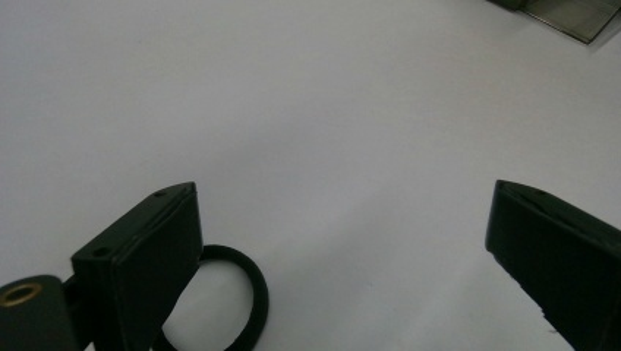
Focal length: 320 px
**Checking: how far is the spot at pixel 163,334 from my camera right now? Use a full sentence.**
Measured from the camera, the spot at pixel 163,334 is 11.3 centimetres away.

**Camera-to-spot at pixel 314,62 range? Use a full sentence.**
The z-distance from the camera to the spot at pixel 314,62 is 22.3 centimetres.

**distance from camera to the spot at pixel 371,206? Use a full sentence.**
Seen from the camera, the spot at pixel 371,206 lies at a depth of 15.4 centimetres.

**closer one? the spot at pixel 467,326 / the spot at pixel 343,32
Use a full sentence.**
Of the spot at pixel 467,326 and the spot at pixel 343,32, the camera is closer to the spot at pixel 467,326.

